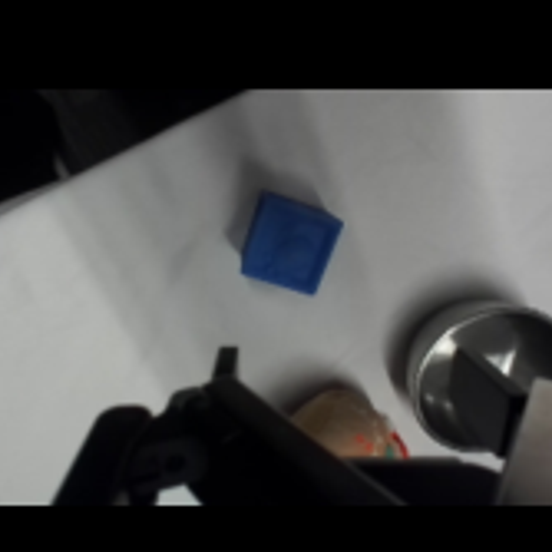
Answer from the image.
For the log: distance between point (x=114, y=209) and the blue cube seen at (x=292, y=239)?
a. 32.2 cm
b. 21.3 cm
c. 48.7 cm
d. 14.1 cm
d
For the log: distance between point (x=4, y=279) and point (x=385, y=143)?
a. 31.3 cm
b. 15.0 cm
c. 136.1 cm
d. 65.3 cm
a
For the log: distance between point (x=547, y=239) and point (x=123, y=180)?
a. 71.9 cm
b. 16.2 cm
c. 34.2 cm
d. 151.4 cm
c
For the log: distance between point (x=345, y=421) and point (x=441, y=378)?
a. 11.7 cm
b. 6.2 cm
c. 22.2 cm
a
From the camera's point of view, which is nearer: point (x=345, y=421) or point (x=441, y=378)?
a. point (x=441, y=378)
b. point (x=345, y=421)
b
Point (x=547, y=239) or the blue cube seen at (x=292, y=239): which one is nearer the camera?
a. point (x=547, y=239)
b. the blue cube seen at (x=292, y=239)
b
